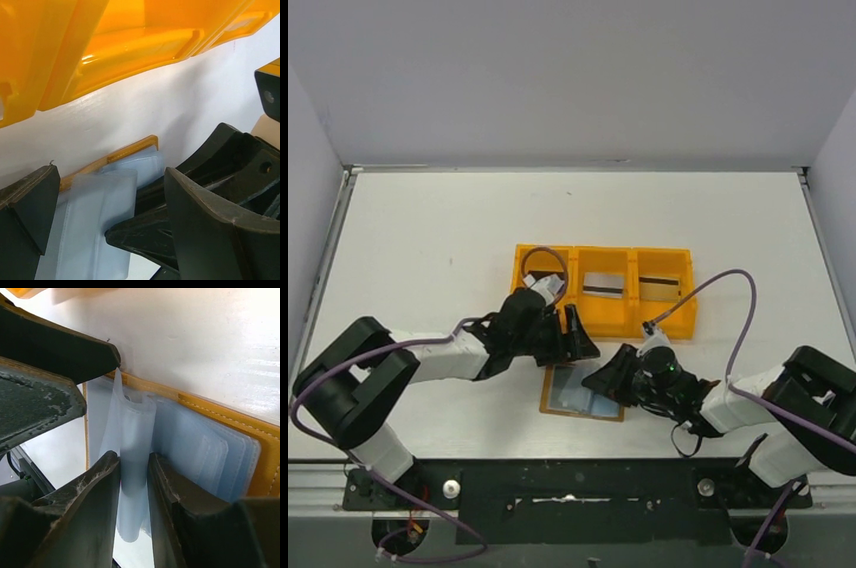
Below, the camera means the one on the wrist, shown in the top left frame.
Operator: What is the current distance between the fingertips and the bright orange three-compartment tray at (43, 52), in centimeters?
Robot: 9.1 centimeters
